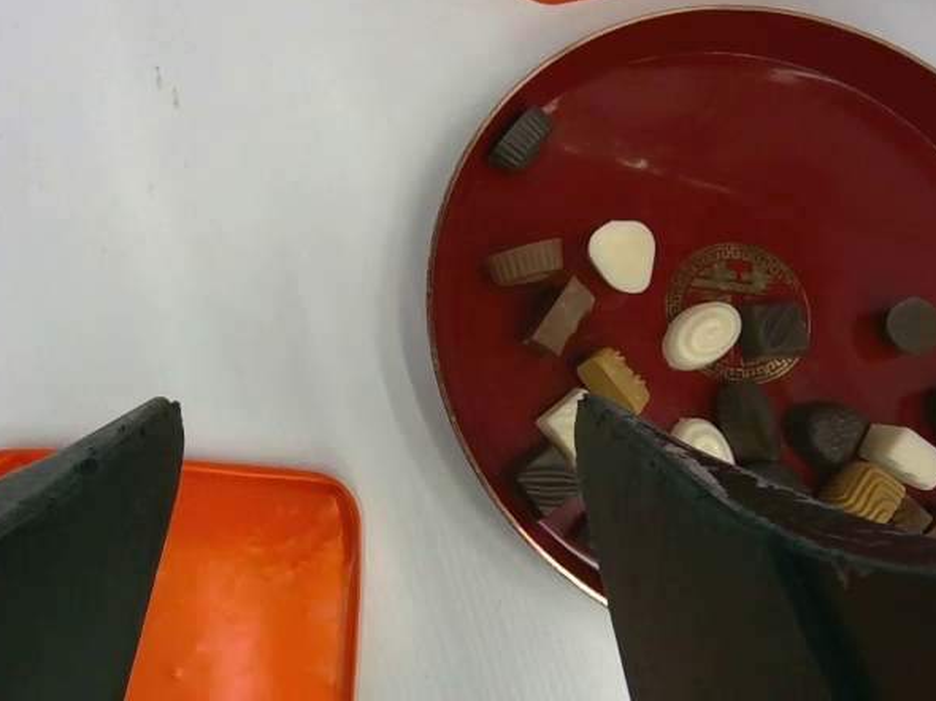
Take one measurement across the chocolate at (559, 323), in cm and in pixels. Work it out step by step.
Physical span ≈ 3.5 cm
Opposite edges: (539, 350), (585, 289)
Span in pixels = √((585 - 539)² + (350 - 289)²) = 76 px
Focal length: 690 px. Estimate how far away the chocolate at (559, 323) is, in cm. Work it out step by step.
Depth = focal length · physical span / span in pixels = 690 · 3.5 / 76 = 31.8 cm
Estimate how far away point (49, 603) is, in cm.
8.9
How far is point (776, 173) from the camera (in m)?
0.342
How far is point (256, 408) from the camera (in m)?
0.323
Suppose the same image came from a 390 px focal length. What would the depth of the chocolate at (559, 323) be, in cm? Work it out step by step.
Depth = focal length · physical span / span in pixels = 390 · 3.5 / 76 = 18.0 cm
